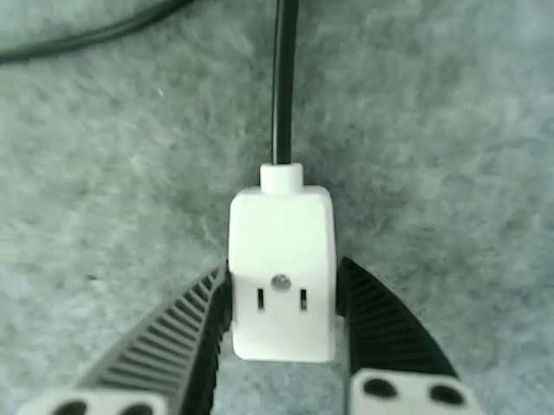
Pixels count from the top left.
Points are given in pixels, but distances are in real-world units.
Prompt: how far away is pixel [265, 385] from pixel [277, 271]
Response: 0.066 m

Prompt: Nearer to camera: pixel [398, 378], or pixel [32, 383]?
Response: pixel [398, 378]

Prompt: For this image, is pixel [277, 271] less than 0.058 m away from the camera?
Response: no

